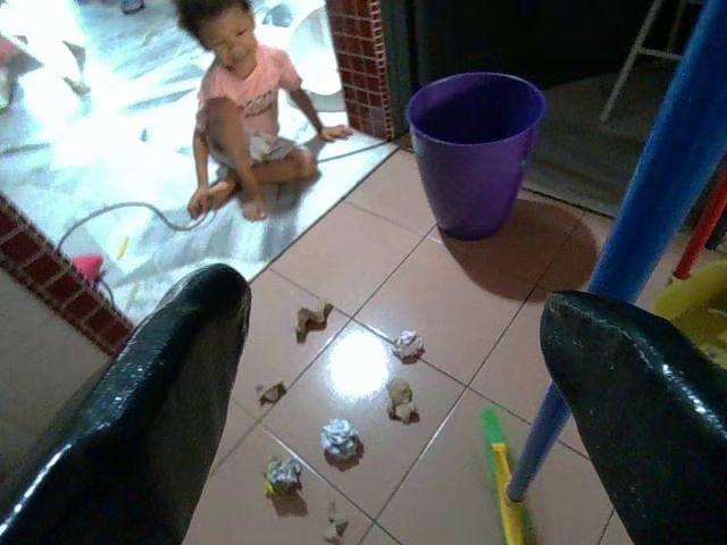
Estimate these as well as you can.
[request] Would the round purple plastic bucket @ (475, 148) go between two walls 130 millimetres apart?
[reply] no
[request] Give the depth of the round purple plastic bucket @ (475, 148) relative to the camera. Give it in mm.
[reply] 829 millimetres
